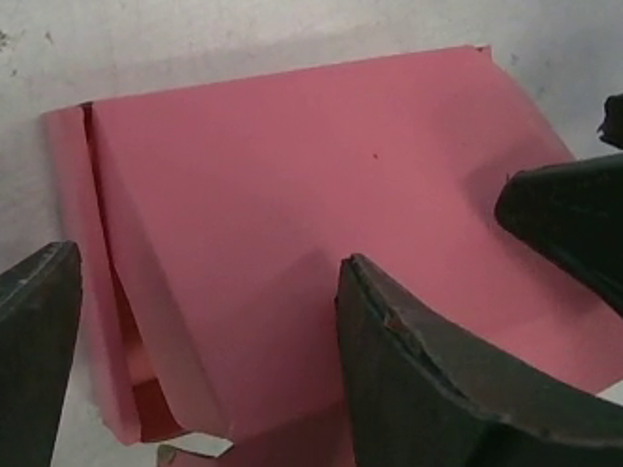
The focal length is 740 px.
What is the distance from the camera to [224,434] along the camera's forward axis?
0.457 ft

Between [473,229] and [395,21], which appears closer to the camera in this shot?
[473,229]

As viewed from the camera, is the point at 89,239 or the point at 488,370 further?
the point at 89,239

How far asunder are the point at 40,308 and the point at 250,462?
50 millimetres

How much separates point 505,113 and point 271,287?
93mm

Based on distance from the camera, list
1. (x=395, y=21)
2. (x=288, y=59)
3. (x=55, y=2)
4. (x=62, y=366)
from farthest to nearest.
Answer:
(x=395, y=21) → (x=288, y=59) → (x=55, y=2) → (x=62, y=366)

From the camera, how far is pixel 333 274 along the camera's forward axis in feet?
0.53

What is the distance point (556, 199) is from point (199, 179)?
78 mm

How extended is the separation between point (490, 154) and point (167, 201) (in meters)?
0.09

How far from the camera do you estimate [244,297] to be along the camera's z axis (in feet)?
0.50

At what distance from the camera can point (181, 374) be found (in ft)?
0.50

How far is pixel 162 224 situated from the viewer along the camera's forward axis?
154 millimetres

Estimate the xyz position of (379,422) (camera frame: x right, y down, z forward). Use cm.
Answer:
(1.0, 2.7, 11.0)

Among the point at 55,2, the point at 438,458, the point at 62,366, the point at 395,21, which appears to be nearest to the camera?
the point at 438,458

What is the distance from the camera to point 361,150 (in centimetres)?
18.2

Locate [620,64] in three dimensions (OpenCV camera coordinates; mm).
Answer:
(121, -67, 299)

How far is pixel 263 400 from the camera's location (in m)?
0.14

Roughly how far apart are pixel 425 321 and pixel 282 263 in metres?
0.06

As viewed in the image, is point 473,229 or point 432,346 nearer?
point 432,346

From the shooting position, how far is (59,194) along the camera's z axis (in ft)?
0.60

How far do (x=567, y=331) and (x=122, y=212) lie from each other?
105 millimetres

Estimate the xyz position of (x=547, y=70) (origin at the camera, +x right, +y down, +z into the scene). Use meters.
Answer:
(0.086, -0.060, 0.277)

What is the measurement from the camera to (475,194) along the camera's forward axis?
0.19 meters
